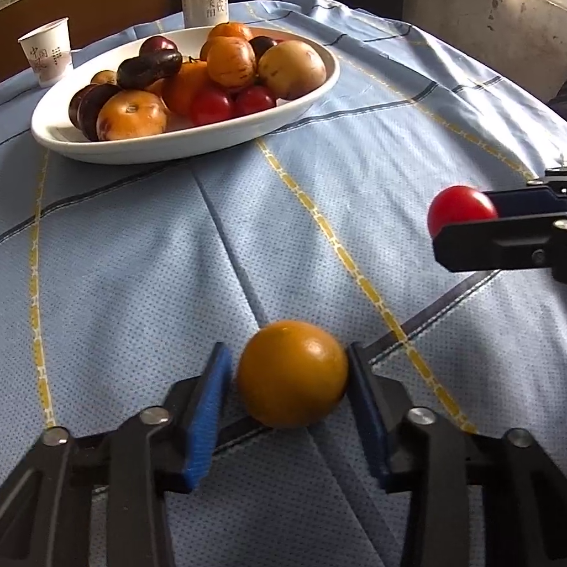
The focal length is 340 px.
Estimate the camera's range to the orange fruit @ [292, 364]. I need it in inches. A rough figure will do.
=> 4
what's the real distance the orange fruit @ [292, 364] to the tomato @ [458, 204]
I need it in inches. A rough figure will do.
=> 3
what is distance of the paper cup to the camera
I need it in inches. A rough figure will do.
=> 11
is the orange fruit @ [292, 364] over 0.69 inches wide
=> Yes
Out of the tomato @ [458, 204] and the white bowl, which one is the farther away?
=> white bowl
